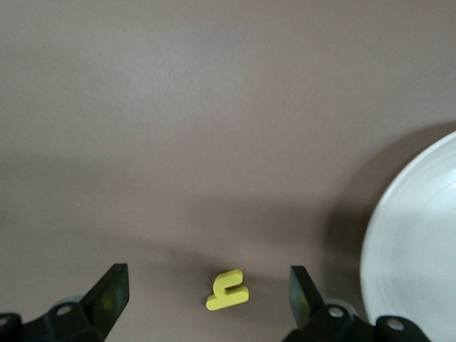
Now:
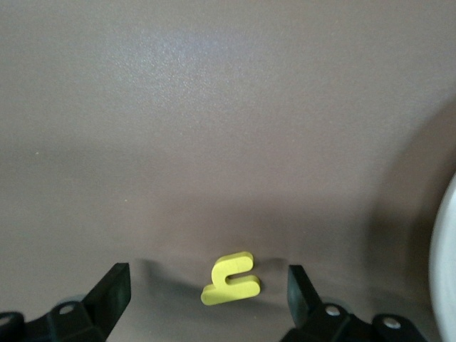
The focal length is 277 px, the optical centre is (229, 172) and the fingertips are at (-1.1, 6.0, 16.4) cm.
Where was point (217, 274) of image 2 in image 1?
[217, 287]
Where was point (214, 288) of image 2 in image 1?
[216, 298]
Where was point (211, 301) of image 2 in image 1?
[214, 307]
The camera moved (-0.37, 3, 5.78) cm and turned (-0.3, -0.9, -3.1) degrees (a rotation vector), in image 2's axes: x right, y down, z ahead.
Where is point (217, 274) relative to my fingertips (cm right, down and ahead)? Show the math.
Same point in image 1: (217, 287)
Lens distortion: small
Corrected for the turn = (217, 287) rotated by (0.3, 0.9, 3.1) degrees = (215, 285)
Parallax in y = 285 - 274 = 11 px
Pixels from centre = 285 - 172 = 113 px
Depth = (focal length · move down - pixels from centre · move ahead) / parallax = (277 · 3 - 113 · 5.78) / 11 = (831 - 653.14) / 11 = 177.86 / 11 = 16.2 cm
Right of the camera = (x - centre x) · depth / focal length = (217 - 229) · 16.2 / 277 = -0.7 cm
Down from the camera = (y - centre y) · depth / focal length = (274 - 172) · 16.2 / 277 = 6.0 cm
Offset = (right, down, depth) - fingertips = (-0.7, 6.0, 16.2) - (-1.1, 6.0, 16.4) = (0.4, 0.0, -0.2) cm
Is that point where the fingertips would close? yes
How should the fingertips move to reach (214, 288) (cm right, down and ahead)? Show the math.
Same point in image 1: (216, 298)
Lens distortion: small
Corrected for the turn = (216, 298) rotated by (0.3, 0.9, 3.1) degrees = (214, 295)
Parallax in y = 295 - 288 = 7 px, too small to triangulate
Depth by eye ≈ 15.3 cm
Right of the camera = (x - centre x) · depth / focal length = (214 - 229) · 15.3 / 277 = -0.8 cm
Down from the camera = (y - centre y) · depth / focal length = (288 - 172) · 15.3 / 277 = 6.4 cm
Offset = (right, down, depth) - fingertips = (-0.8, 6.4, 15.3) - (-1.1, 6.0, 16.4) = (0.3, 0.4, -1.1) cm
Is that point where the fingertips would close? yes
